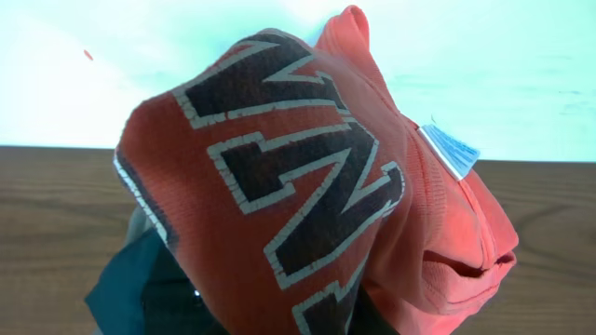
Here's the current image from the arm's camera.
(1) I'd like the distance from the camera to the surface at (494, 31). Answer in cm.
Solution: I'd say 22.8 cm.
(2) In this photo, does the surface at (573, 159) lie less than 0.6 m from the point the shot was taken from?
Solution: Yes
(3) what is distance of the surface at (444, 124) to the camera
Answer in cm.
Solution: 33.9 cm.
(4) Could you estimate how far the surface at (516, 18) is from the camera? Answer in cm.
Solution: About 21.8 cm from the camera.
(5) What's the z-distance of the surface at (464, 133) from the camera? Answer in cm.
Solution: Roughly 35.4 cm.
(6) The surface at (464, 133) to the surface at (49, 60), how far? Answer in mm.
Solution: Looks like 432 mm.
